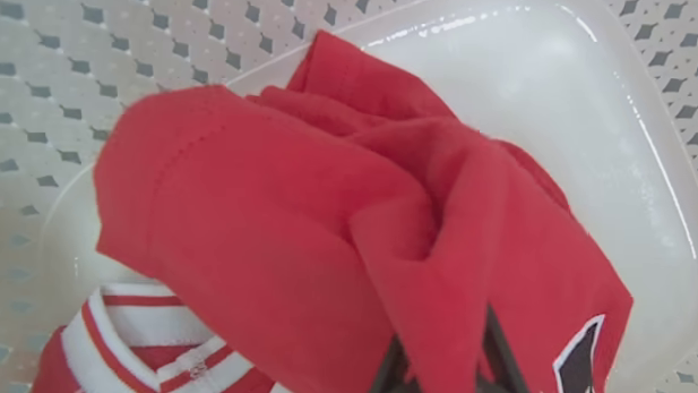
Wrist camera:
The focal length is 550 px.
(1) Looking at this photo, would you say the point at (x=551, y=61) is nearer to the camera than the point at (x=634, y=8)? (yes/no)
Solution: No.
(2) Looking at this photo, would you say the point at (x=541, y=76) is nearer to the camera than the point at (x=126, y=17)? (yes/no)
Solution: No.
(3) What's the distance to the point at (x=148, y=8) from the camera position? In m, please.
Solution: 0.190 m.
